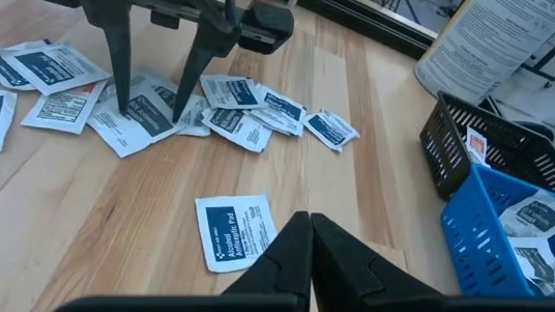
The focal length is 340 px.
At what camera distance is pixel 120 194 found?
0.652 ft

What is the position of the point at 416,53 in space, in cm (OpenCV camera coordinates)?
(22.0, -16.1, 53.5)

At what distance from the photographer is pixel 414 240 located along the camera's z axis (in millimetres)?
267

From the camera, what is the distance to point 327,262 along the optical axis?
7.9 cm

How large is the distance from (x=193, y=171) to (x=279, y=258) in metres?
0.168

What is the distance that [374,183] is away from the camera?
295 mm

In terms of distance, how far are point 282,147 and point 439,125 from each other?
17.0cm

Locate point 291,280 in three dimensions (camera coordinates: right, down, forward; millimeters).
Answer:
(3, 24, 63)

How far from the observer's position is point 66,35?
272 mm

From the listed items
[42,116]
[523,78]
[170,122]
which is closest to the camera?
[42,116]

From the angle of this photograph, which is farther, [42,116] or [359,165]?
[359,165]

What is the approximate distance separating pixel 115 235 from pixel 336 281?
0.491ft

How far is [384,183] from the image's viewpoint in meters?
0.301

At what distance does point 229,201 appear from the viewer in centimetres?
22.4

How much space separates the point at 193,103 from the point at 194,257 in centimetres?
13.1

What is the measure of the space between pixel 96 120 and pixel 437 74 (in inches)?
16.61

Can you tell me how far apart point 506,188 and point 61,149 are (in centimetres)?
33.3

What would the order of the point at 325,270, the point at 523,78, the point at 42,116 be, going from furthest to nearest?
the point at 523,78 → the point at 42,116 → the point at 325,270

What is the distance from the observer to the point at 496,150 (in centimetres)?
38.7

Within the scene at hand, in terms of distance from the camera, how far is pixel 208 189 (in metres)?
0.226

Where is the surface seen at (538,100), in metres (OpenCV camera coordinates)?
(2.844, -0.606, 3.647)

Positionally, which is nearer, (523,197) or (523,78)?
(523,197)

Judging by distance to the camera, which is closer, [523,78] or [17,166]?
[17,166]
